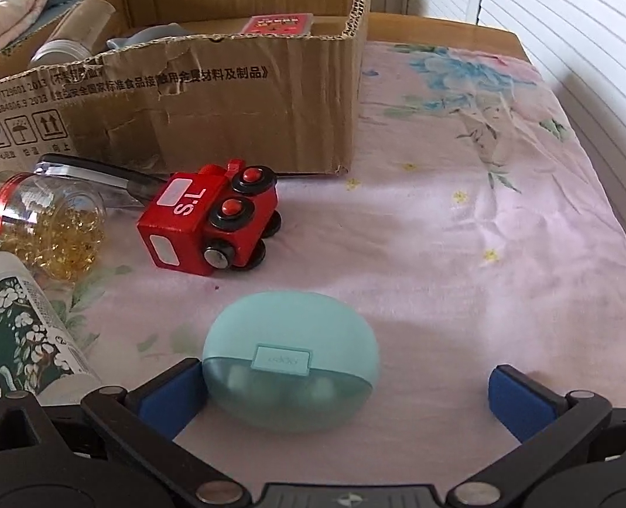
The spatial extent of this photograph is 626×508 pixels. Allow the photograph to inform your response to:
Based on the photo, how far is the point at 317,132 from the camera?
7.72 inches

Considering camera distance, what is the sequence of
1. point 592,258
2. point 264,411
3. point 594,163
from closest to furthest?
point 264,411 → point 592,258 → point 594,163

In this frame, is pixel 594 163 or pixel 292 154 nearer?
pixel 292 154

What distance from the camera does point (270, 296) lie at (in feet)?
0.496

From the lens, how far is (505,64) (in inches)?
12.61

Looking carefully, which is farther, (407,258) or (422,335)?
(407,258)

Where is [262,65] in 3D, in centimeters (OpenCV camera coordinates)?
(-2.3, -8.0, 17.3)

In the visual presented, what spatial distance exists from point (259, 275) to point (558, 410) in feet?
0.422

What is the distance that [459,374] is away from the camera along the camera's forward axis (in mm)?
146

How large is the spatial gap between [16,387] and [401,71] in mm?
310

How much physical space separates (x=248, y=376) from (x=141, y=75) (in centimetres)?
14.2

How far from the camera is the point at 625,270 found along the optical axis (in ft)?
0.550

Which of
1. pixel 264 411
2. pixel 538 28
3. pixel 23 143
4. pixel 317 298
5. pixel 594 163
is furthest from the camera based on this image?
pixel 538 28

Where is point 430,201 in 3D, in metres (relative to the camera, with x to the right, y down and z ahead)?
(0.057, -0.026, 0.208)

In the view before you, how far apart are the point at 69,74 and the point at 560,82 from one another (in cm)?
50.9

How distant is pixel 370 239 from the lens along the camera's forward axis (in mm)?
193

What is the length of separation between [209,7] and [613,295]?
40.9 cm

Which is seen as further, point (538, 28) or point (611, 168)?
point (538, 28)

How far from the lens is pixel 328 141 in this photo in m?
0.198

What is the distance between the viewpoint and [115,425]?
0.242 ft

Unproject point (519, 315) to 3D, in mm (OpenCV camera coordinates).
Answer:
(82, 24, 159)

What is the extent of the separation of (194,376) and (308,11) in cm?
35.8

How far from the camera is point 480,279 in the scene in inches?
6.82
